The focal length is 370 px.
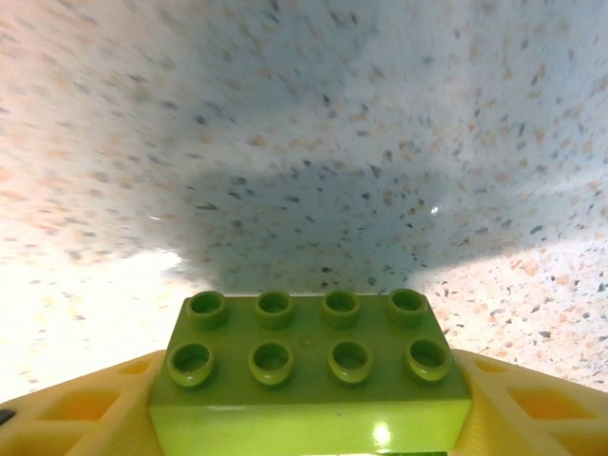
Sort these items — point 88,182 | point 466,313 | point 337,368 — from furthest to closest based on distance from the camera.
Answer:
point 466,313, point 88,182, point 337,368

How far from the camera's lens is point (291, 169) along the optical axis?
94mm

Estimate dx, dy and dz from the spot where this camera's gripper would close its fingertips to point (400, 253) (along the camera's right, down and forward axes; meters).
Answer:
(0.026, -0.028, 0.014)

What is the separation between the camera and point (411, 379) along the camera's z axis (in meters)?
0.07

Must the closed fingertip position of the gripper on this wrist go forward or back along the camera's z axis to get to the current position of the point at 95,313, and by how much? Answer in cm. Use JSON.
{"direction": "forward", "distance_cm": 2.2}

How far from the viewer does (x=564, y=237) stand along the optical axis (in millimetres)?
106

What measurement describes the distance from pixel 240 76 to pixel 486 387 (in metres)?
0.08

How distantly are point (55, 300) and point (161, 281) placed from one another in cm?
3.4

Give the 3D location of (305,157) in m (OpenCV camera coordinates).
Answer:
(0.000, -0.018, 0.092)

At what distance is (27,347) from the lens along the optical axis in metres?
0.12

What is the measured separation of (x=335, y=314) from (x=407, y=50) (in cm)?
6.1

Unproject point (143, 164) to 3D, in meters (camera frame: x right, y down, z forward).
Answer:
(-0.040, -0.017, 0.092)

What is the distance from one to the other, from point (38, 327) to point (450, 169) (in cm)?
13.3

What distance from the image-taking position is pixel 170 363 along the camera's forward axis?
0.242ft

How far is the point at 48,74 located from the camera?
0.08m

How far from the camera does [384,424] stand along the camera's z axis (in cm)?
7.3

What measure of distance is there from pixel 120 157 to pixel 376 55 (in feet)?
0.21

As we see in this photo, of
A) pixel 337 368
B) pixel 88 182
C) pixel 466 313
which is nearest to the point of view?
pixel 337 368

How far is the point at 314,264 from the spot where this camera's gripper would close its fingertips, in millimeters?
29

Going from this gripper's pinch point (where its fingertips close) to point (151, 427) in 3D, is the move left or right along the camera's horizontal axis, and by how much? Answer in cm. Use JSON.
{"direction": "left", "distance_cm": 3.2}

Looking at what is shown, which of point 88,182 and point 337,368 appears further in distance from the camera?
point 88,182

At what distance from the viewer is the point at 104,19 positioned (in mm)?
76

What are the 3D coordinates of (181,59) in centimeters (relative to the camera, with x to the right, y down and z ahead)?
(-2.7, -3.8, 8.0)

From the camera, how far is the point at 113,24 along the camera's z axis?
0.08 m

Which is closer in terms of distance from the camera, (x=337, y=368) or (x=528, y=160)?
(x=337, y=368)

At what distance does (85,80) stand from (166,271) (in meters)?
0.05

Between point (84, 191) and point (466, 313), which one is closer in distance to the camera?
point (84, 191)
